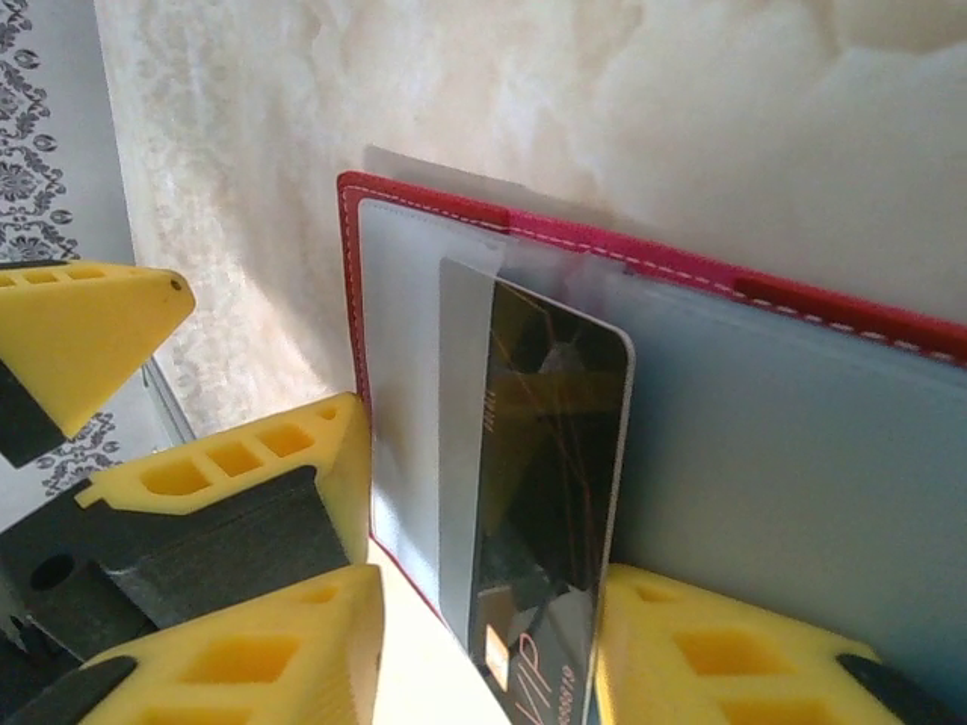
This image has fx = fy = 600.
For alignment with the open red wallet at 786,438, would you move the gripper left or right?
right
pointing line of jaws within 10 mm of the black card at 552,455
no
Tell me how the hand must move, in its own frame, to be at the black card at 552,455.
right: 10 mm / up: 22 mm / forward: 6 mm
